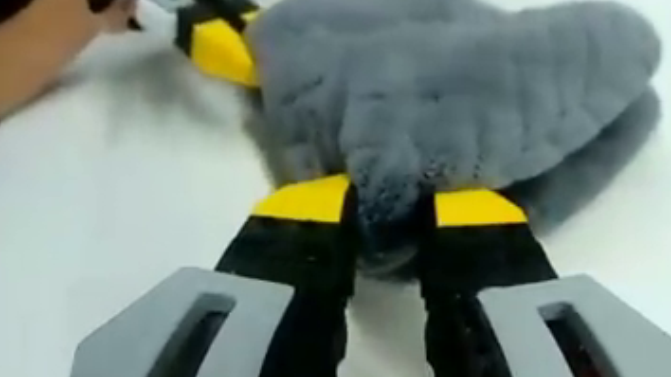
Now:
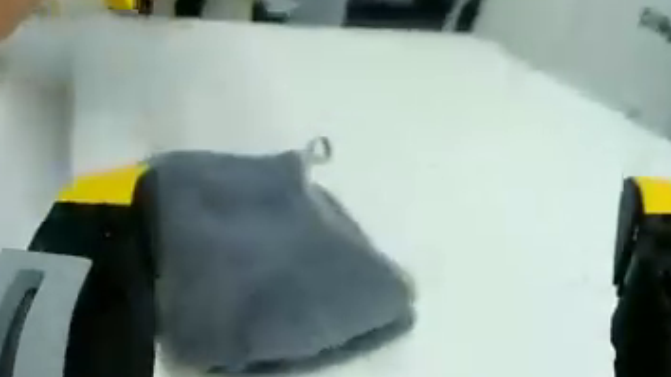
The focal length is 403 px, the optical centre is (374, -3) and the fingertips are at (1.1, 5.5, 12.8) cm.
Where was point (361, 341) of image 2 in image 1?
[614, 146]
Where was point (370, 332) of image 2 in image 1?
[621, 120]
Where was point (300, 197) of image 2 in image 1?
[464, 1]
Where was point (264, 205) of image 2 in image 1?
[422, 21]
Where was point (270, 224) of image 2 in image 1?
[439, 26]
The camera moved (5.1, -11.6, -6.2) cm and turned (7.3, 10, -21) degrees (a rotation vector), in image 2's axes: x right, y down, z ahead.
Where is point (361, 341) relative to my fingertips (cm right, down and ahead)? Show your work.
In image 1: (614, 146)
Lens distortion: too large to triangulate
Estimated depth ≈ 20.2 cm
Right of the camera ≈ -1.0 cm
Down from the camera ≈ 23.8 cm
Offset = (right, down, depth) - fingertips = (-1.0, 23.8, 20.2) - (1.1, 5.5, 12.8) = (-2.1, 18.3, 7.4) cm
If I closed now, would that point be between the fingertips? no
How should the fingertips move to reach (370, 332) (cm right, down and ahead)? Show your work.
In image 1: (621, 120)
Lens distortion: too large to triangulate
Estimated depth ≈ 21.1 cm
Right of the camera ≈ -0.3 cm
Down from the camera ≈ 23.6 cm
Offset = (right, down, depth) - fingertips = (-0.3, 23.6, 21.1) - (1.1, 5.5, 12.8) = (-1.4, 18.1, 8.3) cm
If I closed now, would that point be between the fingertips? no
